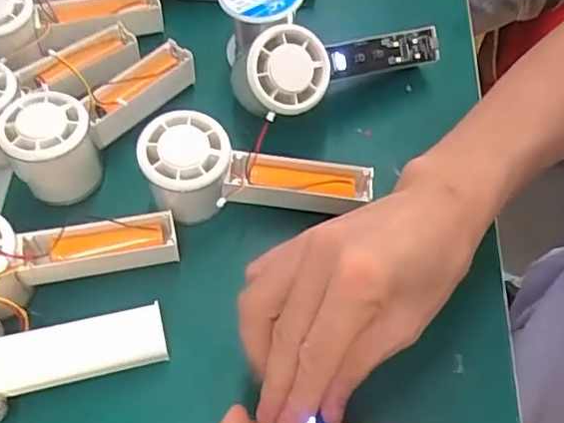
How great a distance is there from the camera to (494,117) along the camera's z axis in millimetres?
329

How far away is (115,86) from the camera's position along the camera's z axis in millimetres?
414

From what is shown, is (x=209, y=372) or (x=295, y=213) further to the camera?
(x=295, y=213)

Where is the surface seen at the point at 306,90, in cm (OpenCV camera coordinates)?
(1.7, -8.1, 39.1)

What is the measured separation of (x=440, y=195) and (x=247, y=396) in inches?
6.73

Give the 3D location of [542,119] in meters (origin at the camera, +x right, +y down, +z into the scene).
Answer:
(0.142, -0.050, 0.319)

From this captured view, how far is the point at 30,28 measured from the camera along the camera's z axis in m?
0.444

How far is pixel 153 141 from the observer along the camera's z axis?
36.2 cm

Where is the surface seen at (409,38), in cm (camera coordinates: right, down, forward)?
(9.4, -12.7, 43.0)

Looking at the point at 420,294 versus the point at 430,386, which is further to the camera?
the point at 430,386

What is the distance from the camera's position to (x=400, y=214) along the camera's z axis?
0.290 metres

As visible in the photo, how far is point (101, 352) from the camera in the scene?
12.93 inches

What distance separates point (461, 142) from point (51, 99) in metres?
0.263

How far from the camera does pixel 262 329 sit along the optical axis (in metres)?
0.292

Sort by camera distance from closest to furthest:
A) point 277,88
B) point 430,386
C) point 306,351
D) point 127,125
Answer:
point 306,351 → point 430,386 → point 277,88 → point 127,125

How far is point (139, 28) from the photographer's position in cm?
47.6

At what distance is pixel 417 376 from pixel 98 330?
19.3cm

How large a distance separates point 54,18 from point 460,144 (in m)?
0.326

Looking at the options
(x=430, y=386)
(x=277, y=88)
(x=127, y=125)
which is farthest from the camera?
(x=127, y=125)

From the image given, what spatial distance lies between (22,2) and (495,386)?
0.426 meters

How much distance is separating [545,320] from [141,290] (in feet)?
0.916

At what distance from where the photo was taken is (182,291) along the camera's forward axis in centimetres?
37.7

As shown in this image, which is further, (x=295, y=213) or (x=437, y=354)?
(x=295, y=213)
